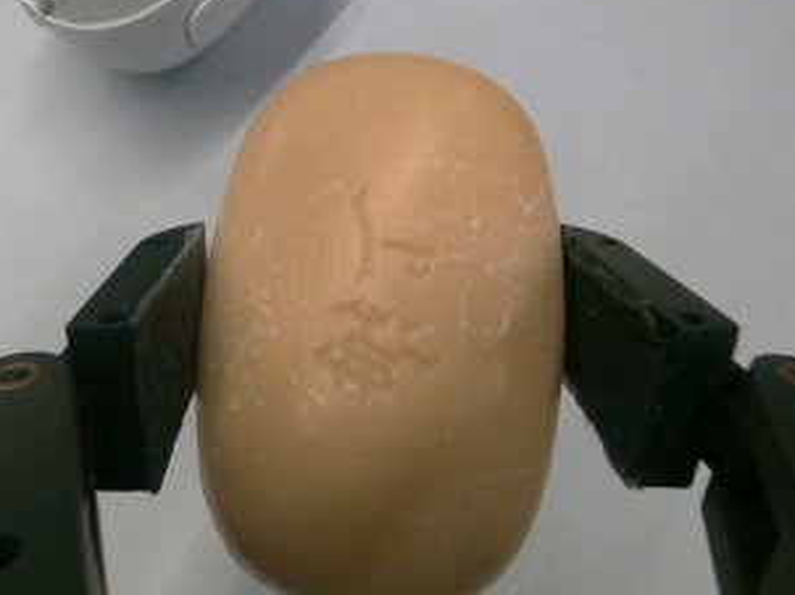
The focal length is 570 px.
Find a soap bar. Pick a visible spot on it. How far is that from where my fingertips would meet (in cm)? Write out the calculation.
Where the fingertips would meet: pixel (365, 254), depth: about 10.8 cm
Soap bar: pixel (383, 322), depth: about 7.9 cm
Ahead = object depth - fingertip depth = 7.9 - 10.8 = -2.9 cm
Right of the fingertips: about 0.1 cm
Down from the fingertips: about 1.1 cm
Distance = sqrt(ahead^2 + right^2 + down^2) = sqrt((-2.9)^2 + 0.1^2 + 1.1^2) = 3.1 cm
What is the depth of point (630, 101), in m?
0.22
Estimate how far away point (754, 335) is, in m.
0.20
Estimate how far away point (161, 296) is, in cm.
8.2
